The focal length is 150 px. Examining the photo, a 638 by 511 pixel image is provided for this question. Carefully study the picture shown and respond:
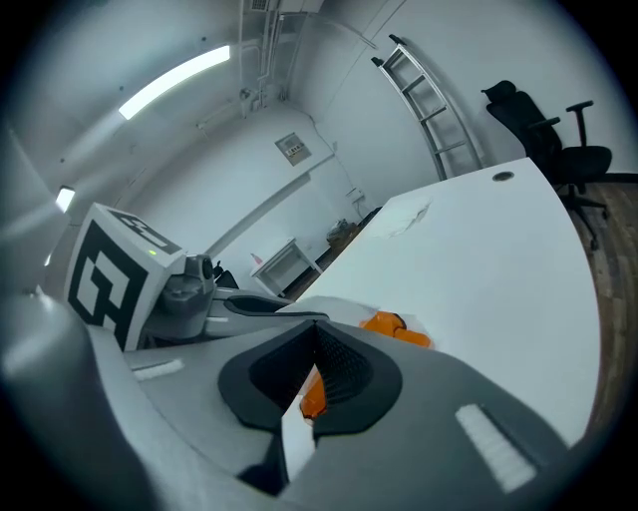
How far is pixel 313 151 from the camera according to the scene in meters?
2.218

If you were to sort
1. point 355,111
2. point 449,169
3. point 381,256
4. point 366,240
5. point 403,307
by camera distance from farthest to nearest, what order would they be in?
point 355,111 > point 449,169 > point 366,240 > point 381,256 > point 403,307

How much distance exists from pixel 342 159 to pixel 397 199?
7.183 ft

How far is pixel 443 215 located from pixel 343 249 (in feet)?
6.177

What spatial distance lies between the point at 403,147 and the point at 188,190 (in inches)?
113.94

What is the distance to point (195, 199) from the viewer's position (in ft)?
5.614

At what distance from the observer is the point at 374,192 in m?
2.354

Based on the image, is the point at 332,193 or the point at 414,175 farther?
the point at 332,193

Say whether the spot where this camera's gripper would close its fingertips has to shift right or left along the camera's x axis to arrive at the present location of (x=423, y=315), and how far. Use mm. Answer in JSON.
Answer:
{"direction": "right", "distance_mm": 149}

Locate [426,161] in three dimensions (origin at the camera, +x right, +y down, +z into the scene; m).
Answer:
(1.199, -0.987, 1.346)

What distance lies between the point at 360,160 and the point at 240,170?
1802mm

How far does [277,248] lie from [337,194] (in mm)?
1328

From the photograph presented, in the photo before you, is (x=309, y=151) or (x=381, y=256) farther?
(x=309, y=151)

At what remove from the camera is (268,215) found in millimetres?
2135

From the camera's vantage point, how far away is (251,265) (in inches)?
83.49

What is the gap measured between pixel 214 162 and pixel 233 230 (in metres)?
1.062

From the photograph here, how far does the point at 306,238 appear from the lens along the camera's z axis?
92.88 inches

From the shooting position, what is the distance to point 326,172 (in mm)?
2344

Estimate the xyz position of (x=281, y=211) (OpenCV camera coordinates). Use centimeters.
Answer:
(-58.6, -56.5, 219.3)

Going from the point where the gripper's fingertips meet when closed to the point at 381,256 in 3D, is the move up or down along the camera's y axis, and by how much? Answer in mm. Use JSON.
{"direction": "up", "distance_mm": 32}

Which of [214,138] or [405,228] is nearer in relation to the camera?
[405,228]

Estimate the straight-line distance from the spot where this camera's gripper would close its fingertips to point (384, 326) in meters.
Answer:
0.083

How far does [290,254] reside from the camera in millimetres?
2320

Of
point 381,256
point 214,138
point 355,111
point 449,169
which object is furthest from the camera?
point 214,138

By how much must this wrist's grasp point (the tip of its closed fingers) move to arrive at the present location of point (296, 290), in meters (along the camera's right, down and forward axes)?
(-0.351, 0.588, 2.083)

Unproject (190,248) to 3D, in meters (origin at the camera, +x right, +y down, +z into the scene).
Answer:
(-1.845, -0.004, 1.746)

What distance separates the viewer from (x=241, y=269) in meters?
2.075
